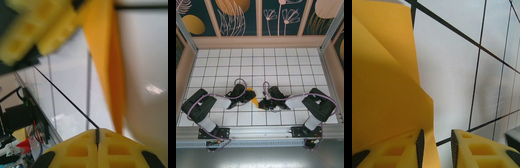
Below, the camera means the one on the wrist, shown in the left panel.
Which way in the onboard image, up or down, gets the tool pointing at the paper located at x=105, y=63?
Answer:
Should be up.
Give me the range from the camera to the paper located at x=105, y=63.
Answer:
Close to 9.1 centimetres.
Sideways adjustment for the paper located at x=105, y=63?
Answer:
I'd say 0.5 centimetres to the right.
